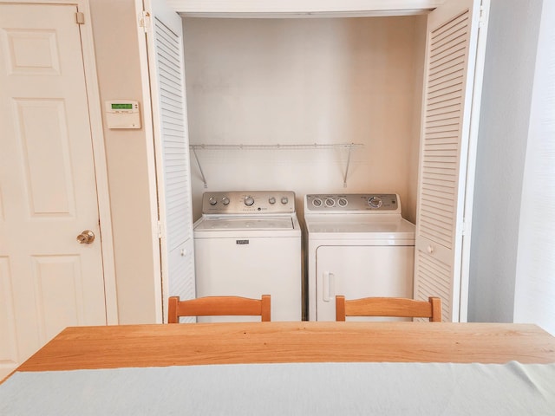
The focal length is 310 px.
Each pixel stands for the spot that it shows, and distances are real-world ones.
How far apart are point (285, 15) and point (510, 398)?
1888mm

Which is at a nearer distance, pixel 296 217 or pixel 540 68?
pixel 540 68

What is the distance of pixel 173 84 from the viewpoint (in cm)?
171

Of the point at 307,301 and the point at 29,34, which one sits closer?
the point at 29,34

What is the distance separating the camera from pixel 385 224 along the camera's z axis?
2.27 m

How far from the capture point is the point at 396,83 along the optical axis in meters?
2.50

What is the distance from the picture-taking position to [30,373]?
31.9 inches

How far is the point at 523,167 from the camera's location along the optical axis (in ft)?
4.63

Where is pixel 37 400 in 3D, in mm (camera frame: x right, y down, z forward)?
(-551, 443, 714)

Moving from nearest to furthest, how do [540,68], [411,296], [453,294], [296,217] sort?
[540,68] < [453,294] < [411,296] < [296,217]

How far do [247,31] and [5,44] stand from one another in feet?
5.10

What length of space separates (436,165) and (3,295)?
8.38 feet

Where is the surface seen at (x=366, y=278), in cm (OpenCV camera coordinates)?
(58, 46, 203)

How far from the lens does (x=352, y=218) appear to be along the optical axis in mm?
2426

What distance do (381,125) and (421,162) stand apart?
83 centimetres

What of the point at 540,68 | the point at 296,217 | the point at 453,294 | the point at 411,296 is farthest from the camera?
the point at 296,217

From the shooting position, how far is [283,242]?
79.4 inches

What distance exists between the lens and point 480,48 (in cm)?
138

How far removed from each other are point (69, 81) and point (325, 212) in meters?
1.83

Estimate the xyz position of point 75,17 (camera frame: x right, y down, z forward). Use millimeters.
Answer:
(-1043, -984, 1607)

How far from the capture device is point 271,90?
2.54 meters

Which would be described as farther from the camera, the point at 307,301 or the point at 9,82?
the point at 307,301

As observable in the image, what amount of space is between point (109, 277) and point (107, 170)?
621 mm
